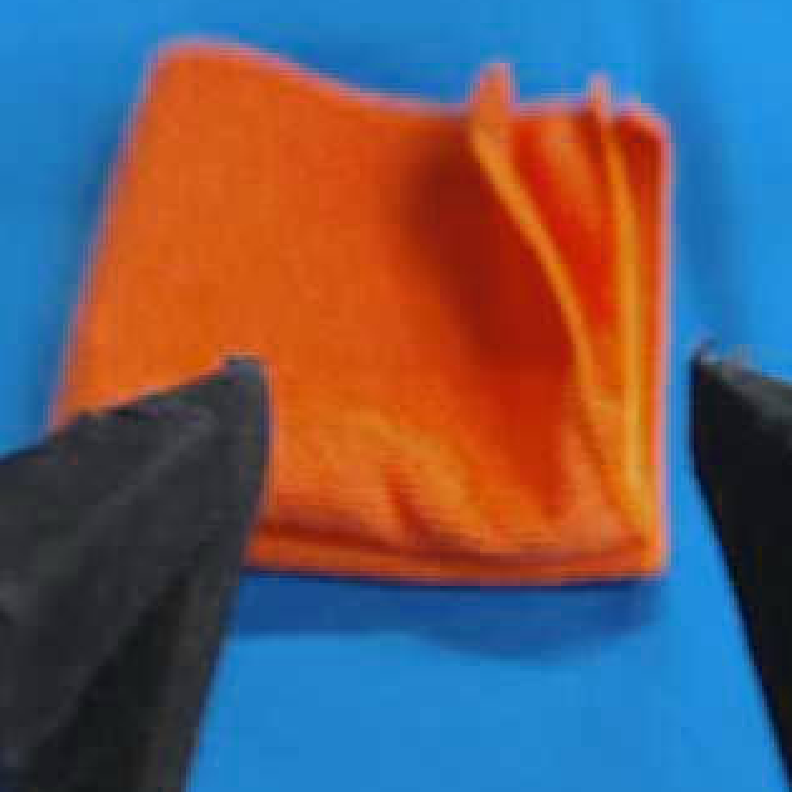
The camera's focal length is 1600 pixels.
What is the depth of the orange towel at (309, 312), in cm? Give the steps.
True span: about 15.0 cm
Endpoints: (79, 296), (668, 339)
Span in pixels = sqrt((668 - 79)^2 + (339 - 296)^2) = 591 px
Depth = focal length * true span / span in pixels = 1600 * 15.0 / 591 = 40.6 cm
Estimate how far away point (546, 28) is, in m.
0.47
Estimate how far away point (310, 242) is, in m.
0.42
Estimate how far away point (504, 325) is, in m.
0.40
